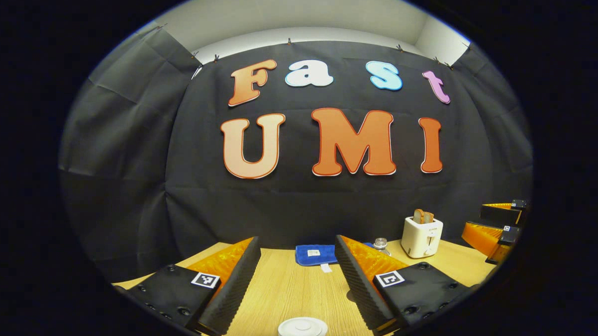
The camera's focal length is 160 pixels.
Depth reading at the spot at pixel (290, 273), in centimetres? Reply in plain English.
=> The spot at pixel (290, 273) sits 46.5cm from the camera.
Depth reading at the spot at pixel (163, 143), in centimetres? Reply in plain English.
=> The spot at pixel (163, 143) is at a depth of 58.1cm.
What is the Euclidean distance between the spot at pixel (327, 270) and the spot at pixel (186, 188), in centimetres? Reply in plain English.
=> The distance from the spot at pixel (327, 270) to the spot at pixel (186, 188) is 75.3cm.
Distance from the spot at pixel (274, 260) to the spot at pixel (290, 273), in centimetres? Reply in plain English.
=> The estimated distance from the spot at pixel (274, 260) to the spot at pixel (290, 273) is 12.2cm.
How far from the spot at pixel (318, 156) is the spot at pixel (268, 154), in centimetres? Reply in plain English.
=> The segment joining the spot at pixel (268, 154) and the spot at pixel (318, 156) has a length of 21.2cm.
The spot at pixel (318, 156) closer than the spot at pixel (327, 270)?
=> no
Tell me the distance from the camera to the spot at pixel (274, 260). (Unit: centimetres) Reply in plain English.
=> The z-distance from the camera to the spot at pixel (274, 260) is 56.3cm.
How much distance separates the camera from the spot at pixel (268, 154), in centimetres? Reply in plain English.
=> The estimated depth of the spot at pixel (268, 154) from the camera is 67.1cm.
